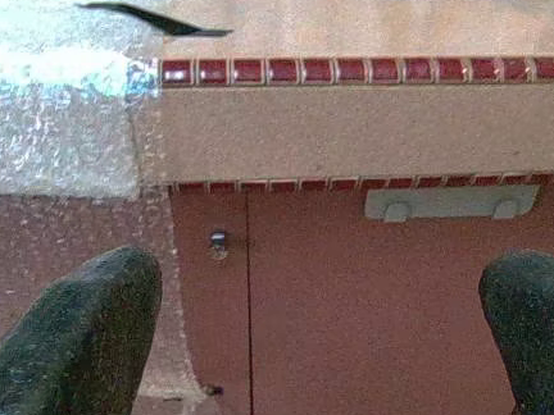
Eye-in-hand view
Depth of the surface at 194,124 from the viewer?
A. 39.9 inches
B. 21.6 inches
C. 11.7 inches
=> C. 11.7 inches
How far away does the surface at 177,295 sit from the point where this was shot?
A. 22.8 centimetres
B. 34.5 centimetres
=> B. 34.5 centimetres
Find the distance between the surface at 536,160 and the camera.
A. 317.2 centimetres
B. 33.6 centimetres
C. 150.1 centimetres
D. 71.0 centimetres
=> B. 33.6 centimetres
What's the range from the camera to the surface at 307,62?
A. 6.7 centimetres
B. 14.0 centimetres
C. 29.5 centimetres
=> C. 29.5 centimetres
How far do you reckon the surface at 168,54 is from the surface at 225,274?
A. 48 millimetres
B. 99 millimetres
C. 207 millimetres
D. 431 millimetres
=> C. 207 millimetres
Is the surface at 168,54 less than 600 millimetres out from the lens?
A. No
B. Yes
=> B. Yes
